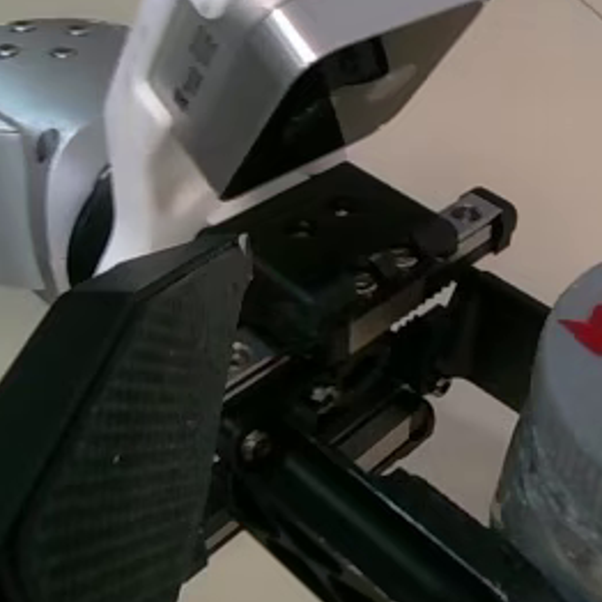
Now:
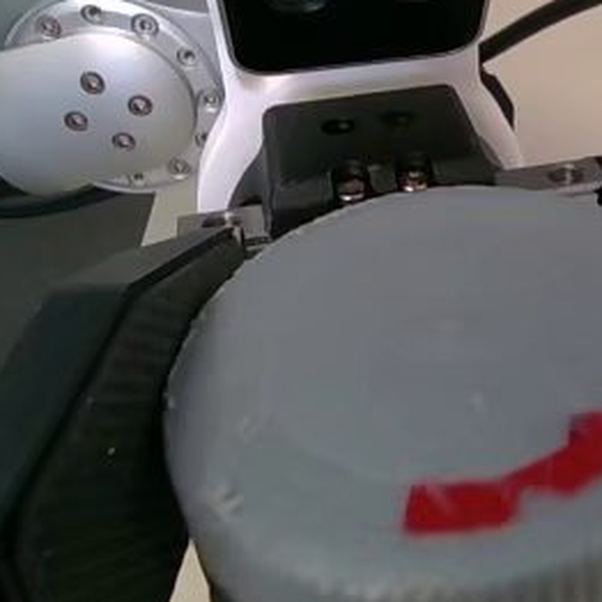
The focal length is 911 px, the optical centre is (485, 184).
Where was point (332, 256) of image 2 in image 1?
moved
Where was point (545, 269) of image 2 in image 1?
moved
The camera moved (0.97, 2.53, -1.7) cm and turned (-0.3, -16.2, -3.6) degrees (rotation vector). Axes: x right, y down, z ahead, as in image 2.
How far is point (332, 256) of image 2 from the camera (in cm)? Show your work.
Match in image 1: it moved, so can't triangulate
Estimated depth: about 8.6 cm
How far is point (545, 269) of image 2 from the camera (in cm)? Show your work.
Match in image 1: it moved, so can't triangulate
Estimated depth: about 8.2 cm
